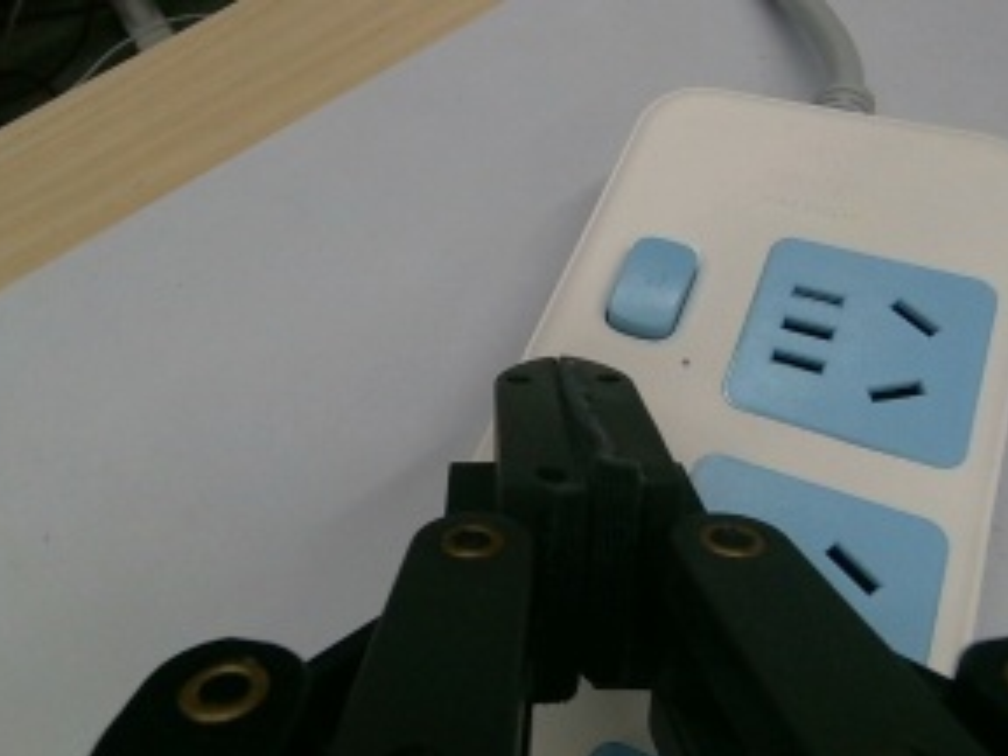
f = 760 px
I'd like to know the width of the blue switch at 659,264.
0.011 m.
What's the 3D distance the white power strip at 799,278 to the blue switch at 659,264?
0.023 m.
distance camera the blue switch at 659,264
0.127 m.
